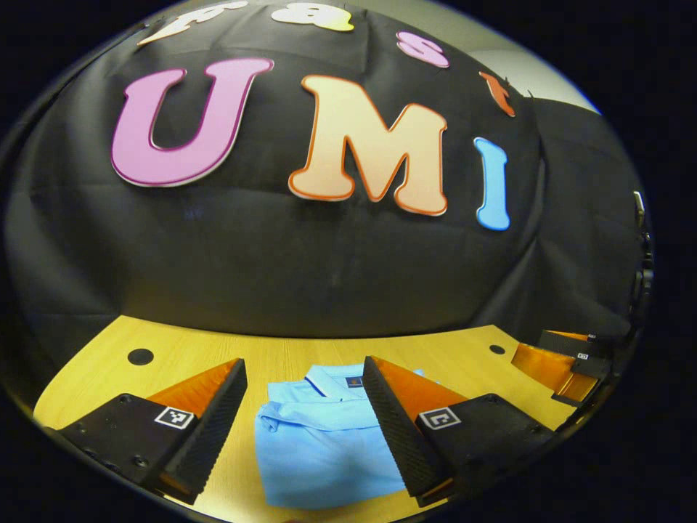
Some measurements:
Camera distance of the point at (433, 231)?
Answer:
approximately 18 in
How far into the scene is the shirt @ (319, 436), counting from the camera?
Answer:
approximately 8 in
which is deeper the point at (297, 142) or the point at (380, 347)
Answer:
the point at (380, 347)
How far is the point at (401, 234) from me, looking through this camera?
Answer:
approximately 17 in
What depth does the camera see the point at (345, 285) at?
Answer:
approximately 17 in
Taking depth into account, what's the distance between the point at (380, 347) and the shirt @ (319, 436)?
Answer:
approximately 11 in
